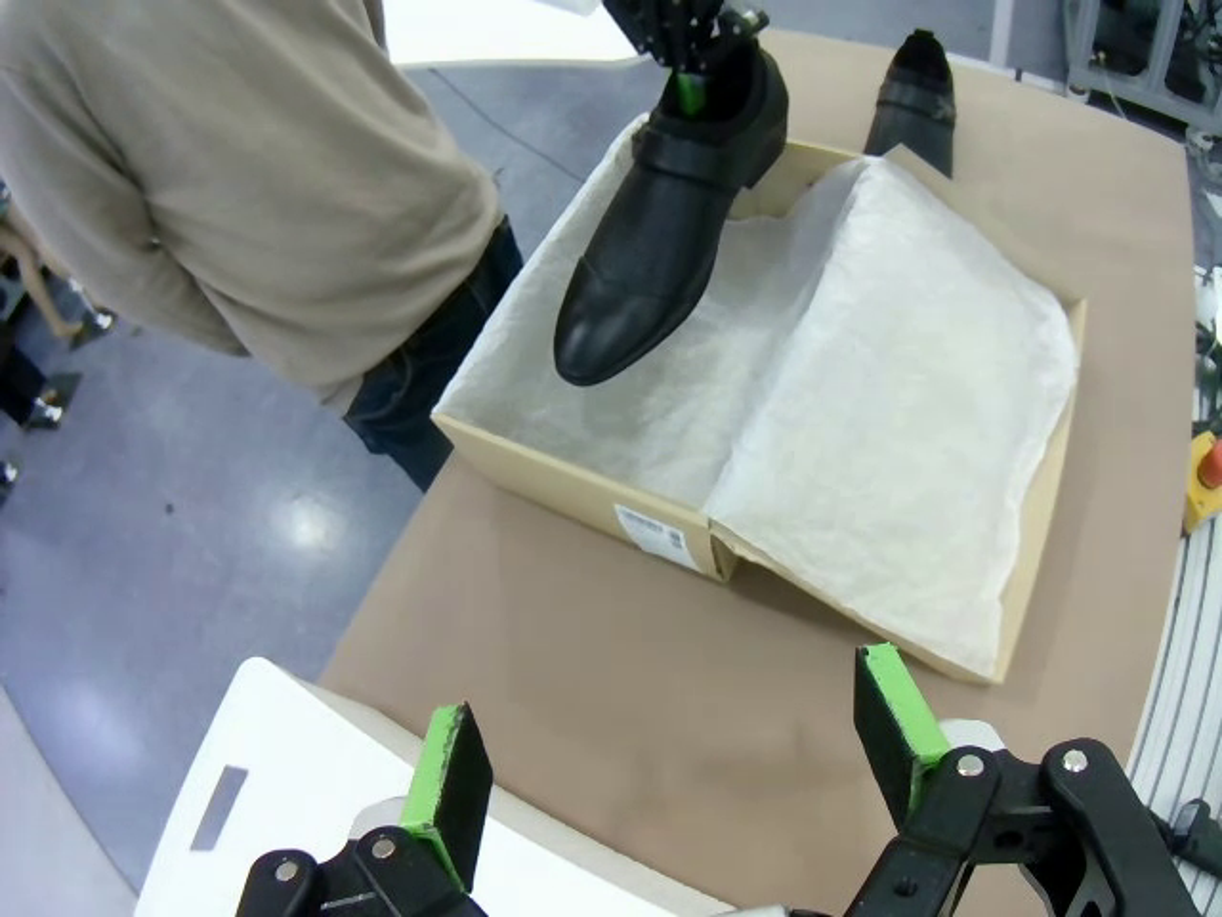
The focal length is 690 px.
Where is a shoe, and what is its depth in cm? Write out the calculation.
Pixel: (642, 272)
Endpoints: (619, 188), (718, 243)
Apparent size = sqrt((718 - 619)^2 + (243 - 188)^2) = 113 px
True size: about 7.2 cm
Depth = focal length * true size / apparent size = 690 * 7.2 / 113 = 44.0 cm
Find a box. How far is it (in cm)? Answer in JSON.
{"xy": [663, 526], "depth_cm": 43.1}
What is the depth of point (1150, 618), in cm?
40.1
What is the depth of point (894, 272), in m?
0.457
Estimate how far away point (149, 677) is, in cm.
171.5
